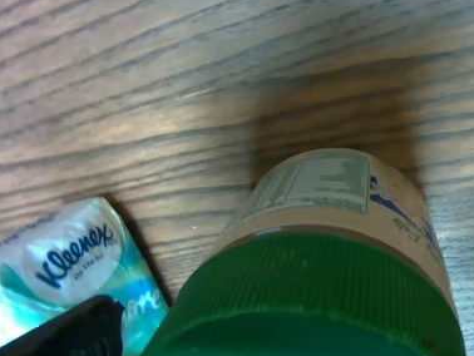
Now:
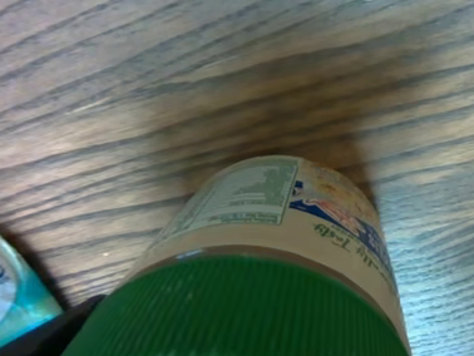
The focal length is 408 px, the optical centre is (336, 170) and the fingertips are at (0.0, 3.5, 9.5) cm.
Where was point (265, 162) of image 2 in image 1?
[340, 154]
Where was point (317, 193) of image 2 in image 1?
[389, 189]
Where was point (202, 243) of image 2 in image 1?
[301, 220]
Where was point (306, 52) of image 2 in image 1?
[399, 57]
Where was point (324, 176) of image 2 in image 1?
[391, 174]
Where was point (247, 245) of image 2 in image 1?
[342, 227]
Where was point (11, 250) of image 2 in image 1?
[117, 216]
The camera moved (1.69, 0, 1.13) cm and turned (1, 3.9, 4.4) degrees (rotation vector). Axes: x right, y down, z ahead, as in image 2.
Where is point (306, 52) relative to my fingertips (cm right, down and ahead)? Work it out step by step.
Same point in image 1: (399, 57)
Lens distortion: small
Corrected for the turn = (399, 57) rotated by (-1, -3.9, -4.4) degrees = (362, 62)
Shift in x = 362 - 306 = 56 px
Pixels from centre = 362 - 336 = 26 px
Depth = (focal length * move right - pixels from centre * move ahead) / shift = (408 * 1.69 - 26 * 1.13) / 56 = (689.52 - 29.38) / 56 = 660.14 / 56 = 11.8 cm
Right of the camera = (x - centre x) * depth / focal length = (306 - 336) * 11.8 / 408 = -0.9 cm
Down from the camera = (y - centre y) * depth / focal length = (52 - 170) * 11.8 / 408 = -3.4 cm
From the fingertips = (right, down, depth) - fingertips = (-0.9, -3.4, 11.8) - (0.0, 3.5, 9.5) = (-0.9, -6.9, 2.3) cm
Between the fingers? no
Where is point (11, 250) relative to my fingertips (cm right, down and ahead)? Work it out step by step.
Same point in image 1: (117, 216)
Lens distortion: small
Corrected for the turn = (117, 216) rotated by (-1, -3.9, -4.4) degrees = (84, 244)
Shift in x = 84 - 11 = 73 px
Pixels from centre = 84 - 336 = -252 px
Depth = (focal length * move right - pixels from centre * move ahead) / shift = (408 * 1.69 - (-252) * 1.13) / 73 = (689.52 - (-284.76)) / 73 = 974.28 / 73 = 13.3 cm
Right of the camera = (x - centre x) * depth / focal length = (11 - 336) * 13.3 / 408 = -10.6 cm
Down from the camera = (y - centre y) * depth / focal length = (250 - 170) * 13.3 / 408 = 2.6 cm
From the fingertips = (right, down, depth) - fingertips = (-10.6, 2.6, 13.3) - (0.0, 3.5, 9.5) = (-10.6, -0.9, 3.8) cm
Between the fingers? no
